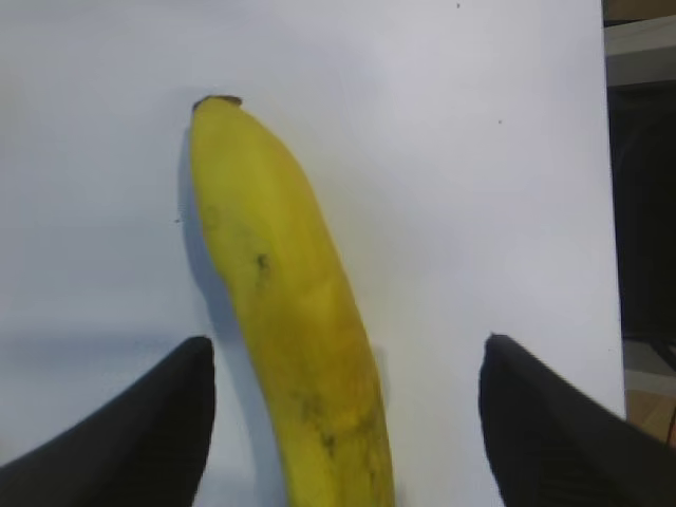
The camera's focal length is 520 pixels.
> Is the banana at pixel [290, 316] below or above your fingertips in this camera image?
Above
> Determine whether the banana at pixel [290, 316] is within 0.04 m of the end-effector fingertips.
Yes
